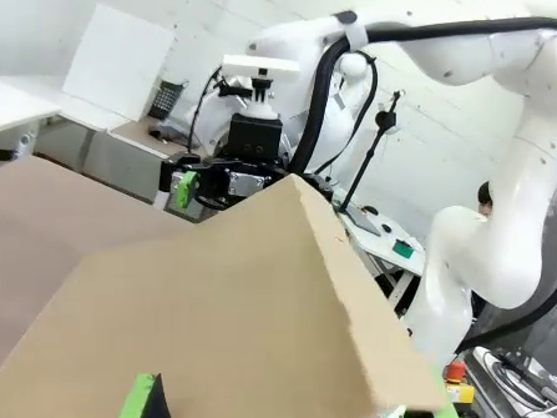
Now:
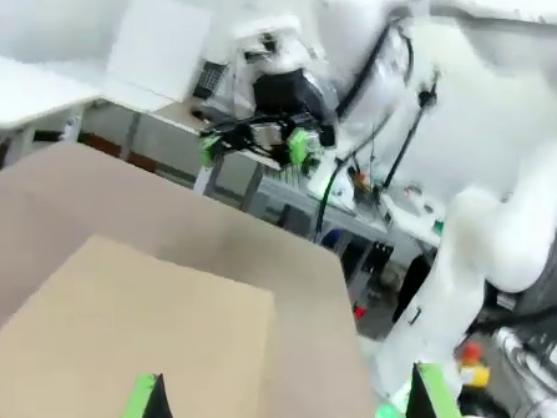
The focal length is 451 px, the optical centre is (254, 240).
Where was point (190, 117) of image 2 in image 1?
[147, 137]
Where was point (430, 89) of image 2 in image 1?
[388, 108]
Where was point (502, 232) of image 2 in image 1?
[497, 248]
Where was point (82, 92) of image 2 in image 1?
[40, 108]
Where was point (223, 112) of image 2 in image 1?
[181, 132]
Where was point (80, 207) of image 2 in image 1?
[54, 227]
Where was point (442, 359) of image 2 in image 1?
[434, 379]
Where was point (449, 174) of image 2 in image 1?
[403, 194]
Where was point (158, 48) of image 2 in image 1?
[117, 65]
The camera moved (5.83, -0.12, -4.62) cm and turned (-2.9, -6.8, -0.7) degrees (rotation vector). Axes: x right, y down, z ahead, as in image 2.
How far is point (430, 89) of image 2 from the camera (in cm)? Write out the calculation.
In image 1: (388, 108)
Lens distortion: too large to triangulate
Depth by eye ≈ 192.2 cm
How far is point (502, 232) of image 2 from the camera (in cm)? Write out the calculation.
In image 1: (497, 248)
Lens distortion: too large to triangulate
Depth by eye ≈ 59.2 cm
